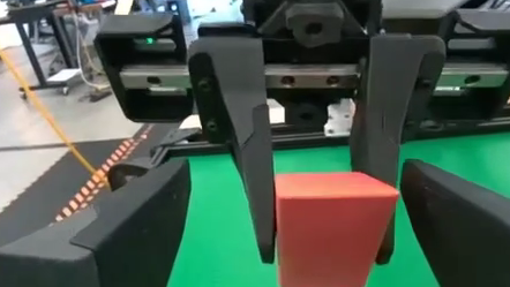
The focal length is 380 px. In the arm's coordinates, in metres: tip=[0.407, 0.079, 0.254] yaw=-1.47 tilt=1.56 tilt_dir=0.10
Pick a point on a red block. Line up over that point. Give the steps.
Red block: pixel (336, 229)
Where the gripper would land: (295, 182)
Gap right in the image ≈ 0.009 m
Gap up in the image ≈ -0.010 m
Image right, in the arm's axes = (cos(yaw), sin(yaw)) = (cos(-1.47), sin(-1.47)) = (0.101, -0.995)
Image up, in the arm's axes = (-sin(yaw), cos(yaw)) = (0.995, 0.101)
Move = gap right × image right + gap up × image up = 0.009 × (0.101, -0.995) + (-0.010) × (0.995, 0.101) = (-0.009, -0.010) m
Target = tip + move = (0.407, 0.079) + (-0.009, -0.010) = (0.398, 0.069) m
Distance to move = √((-0.009)² + (-0.010)²) = 0.013 m
Lined up before moving (within 0.02 m)? 0.013 < 0.02, so yes
